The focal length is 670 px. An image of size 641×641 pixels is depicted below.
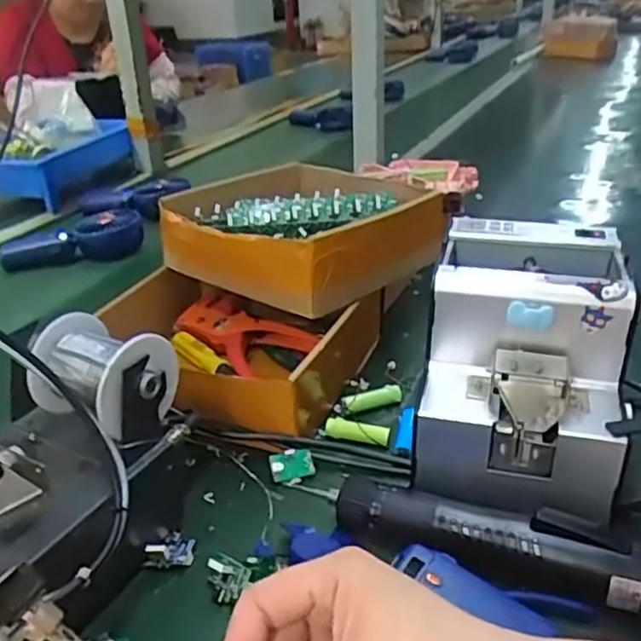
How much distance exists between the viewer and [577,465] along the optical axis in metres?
0.402

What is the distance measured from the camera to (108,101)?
4.211ft

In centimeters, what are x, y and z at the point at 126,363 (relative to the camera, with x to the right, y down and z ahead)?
(-10.9, 2.4, 37.6)

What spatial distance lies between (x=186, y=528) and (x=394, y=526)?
0.453 feet

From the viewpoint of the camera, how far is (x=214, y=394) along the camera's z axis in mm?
496

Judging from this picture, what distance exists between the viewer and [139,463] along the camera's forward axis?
39.4cm

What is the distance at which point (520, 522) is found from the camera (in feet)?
1.279

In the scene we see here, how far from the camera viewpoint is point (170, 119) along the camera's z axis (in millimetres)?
1517

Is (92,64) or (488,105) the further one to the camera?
(488,105)

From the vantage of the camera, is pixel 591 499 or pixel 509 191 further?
pixel 509 191

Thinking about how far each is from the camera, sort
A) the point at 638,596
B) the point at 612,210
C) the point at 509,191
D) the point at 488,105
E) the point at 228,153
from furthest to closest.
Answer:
1. the point at 488,105
2. the point at 228,153
3. the point at 509,191
4. the point at 612,210
5. the point at 638,596

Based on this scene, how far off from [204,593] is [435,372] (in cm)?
20.2

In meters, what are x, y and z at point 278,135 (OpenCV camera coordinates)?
(-0.095, -0.417, 1.500)

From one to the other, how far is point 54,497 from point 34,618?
5.74 inches

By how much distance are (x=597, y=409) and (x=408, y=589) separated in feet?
0.630

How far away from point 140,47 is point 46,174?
0.267 m

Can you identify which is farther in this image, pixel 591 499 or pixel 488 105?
pixel 488 105

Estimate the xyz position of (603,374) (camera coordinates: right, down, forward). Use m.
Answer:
(0.181, 0.035, 0.426)

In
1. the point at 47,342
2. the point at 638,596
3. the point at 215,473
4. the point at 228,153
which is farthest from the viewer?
the point at 228,153

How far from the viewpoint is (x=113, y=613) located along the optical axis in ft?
1.280

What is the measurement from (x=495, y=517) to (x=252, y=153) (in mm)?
1251

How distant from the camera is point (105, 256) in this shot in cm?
87.4

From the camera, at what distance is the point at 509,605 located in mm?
365
